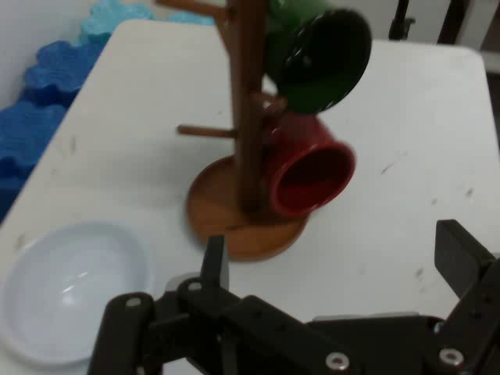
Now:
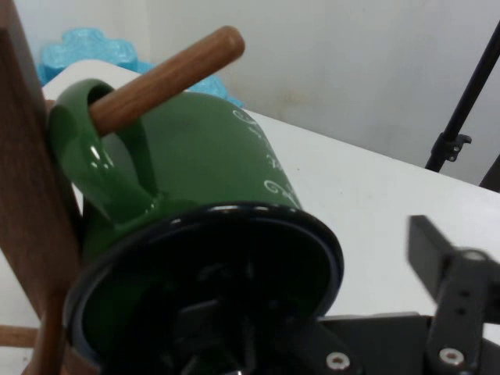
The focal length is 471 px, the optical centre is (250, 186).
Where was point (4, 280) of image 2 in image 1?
[145, 163]
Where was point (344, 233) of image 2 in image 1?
hidden
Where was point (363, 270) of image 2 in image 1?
[364, 110]
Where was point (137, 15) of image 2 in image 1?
out of view
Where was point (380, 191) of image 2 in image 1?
hidden
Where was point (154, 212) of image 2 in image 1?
[304, 23]
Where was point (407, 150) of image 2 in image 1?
hidden
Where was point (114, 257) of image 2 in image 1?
[296, 41]
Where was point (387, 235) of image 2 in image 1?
[374, 87]
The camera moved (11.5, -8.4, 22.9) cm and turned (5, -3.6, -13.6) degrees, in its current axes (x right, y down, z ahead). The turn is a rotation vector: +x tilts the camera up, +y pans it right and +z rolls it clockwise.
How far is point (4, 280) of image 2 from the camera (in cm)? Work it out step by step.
In image 1: (145, 163)
Lens distortion: small
Without the rotation = (145, 163) rotated by (-5, 3.6, 13.6) degrees = (179, 184)
Shift in x = 179 - 4 = 175 px
Pixels from centre = 179 - 250 = -71 px
Depth = (focal length * move right - pixels from centre * move ahead) / shift = (471 * 11.5 - (-71) * 22.9) / 175 = (5416.5 - (-1625.9)) / 175 = 7042.4 / 175 = 40.2 cm
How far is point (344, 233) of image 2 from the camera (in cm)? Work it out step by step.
In image 1: hidden, so can't triangulate
Depth by eye: about 46.7 cm
